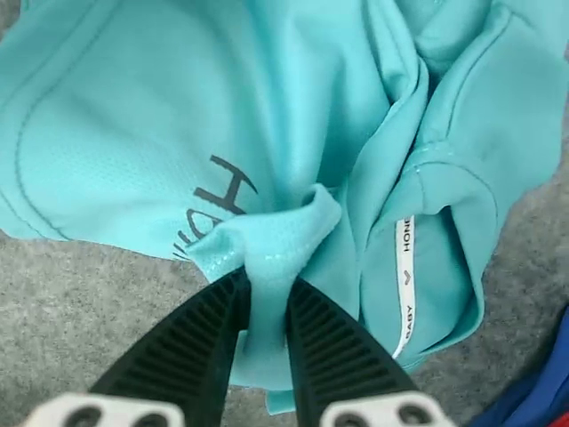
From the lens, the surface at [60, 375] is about 0.196 m away.
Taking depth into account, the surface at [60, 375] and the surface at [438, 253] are 0.188 m apart.
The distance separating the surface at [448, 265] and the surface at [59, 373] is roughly 0.190 m.
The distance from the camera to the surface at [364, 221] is 0.148 m.
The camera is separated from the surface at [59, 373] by 0.196 m.
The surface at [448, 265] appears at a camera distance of 0.171 m.
